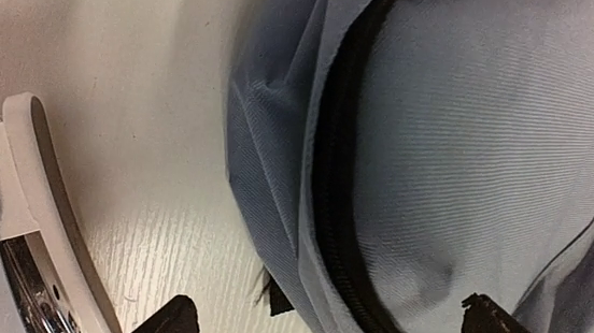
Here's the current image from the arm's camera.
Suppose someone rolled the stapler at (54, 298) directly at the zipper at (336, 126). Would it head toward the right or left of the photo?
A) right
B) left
A
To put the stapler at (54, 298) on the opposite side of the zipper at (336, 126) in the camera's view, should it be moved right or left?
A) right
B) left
A
